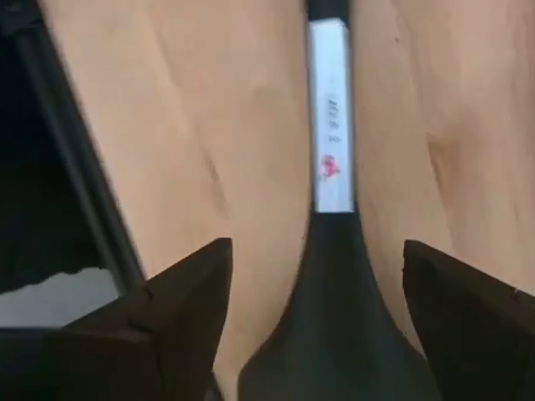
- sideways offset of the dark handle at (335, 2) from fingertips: right: 0.6 centimeters
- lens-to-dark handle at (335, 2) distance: 13.4 centimeters
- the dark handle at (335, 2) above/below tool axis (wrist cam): up: 6.9 centimeters
